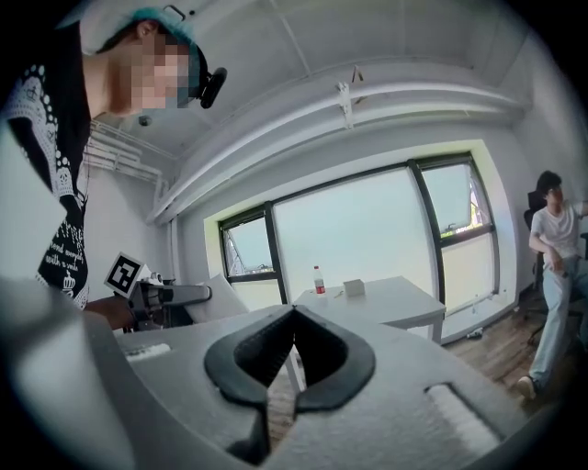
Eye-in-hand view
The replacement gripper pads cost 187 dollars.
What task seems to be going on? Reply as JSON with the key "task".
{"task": "operating or testing a robotic gripper"}

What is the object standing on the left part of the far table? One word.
Bottle

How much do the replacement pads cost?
187 dollars

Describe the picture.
A fisheye view past a black gripper shows a pale room with wide windows, a white table, a person in a hair cover on the left and another person in a white shirt on the right.

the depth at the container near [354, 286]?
Maybe 803 millimeters.

